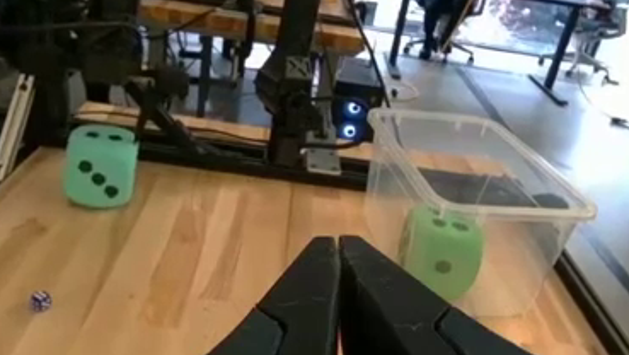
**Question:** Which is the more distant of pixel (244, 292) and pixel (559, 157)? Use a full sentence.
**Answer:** Comparing pixel (244, 292) with pixel (559, 157), the object at greater depth is pixel (559, 157).

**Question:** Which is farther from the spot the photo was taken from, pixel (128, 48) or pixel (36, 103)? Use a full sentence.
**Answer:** As for pixel (128, 48) and pixel (36, 103), the farther away is pixel (36, 103).

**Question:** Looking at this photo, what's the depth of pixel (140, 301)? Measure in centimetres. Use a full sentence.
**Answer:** Pixel (140, 301) appears at a camera distance of 54.8 centimeters.

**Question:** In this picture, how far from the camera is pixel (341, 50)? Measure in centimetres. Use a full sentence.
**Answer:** From the viewpoint of this photo, pixel (341, 50) is 173.5 centimeters away.

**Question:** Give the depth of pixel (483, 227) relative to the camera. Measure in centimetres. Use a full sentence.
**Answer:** Pixel (483, 227) lies at roughly 55.3 centimeters from the camera.

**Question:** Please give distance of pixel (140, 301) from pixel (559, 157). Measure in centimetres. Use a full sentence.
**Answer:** Pixel (140, 301) and pixel (559, 157) sit about 321.0 centimeters from each other.

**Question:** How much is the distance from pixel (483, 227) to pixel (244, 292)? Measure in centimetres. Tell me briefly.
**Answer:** Straight-line distance, pixel (483, 227) to pixel (244, 292): 25.4 centimeters.

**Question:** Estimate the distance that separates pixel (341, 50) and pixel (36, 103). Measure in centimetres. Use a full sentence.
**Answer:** The straight-line distance between pixel (341, 50) and pixel (36, 103) is 112.1 centimeters.

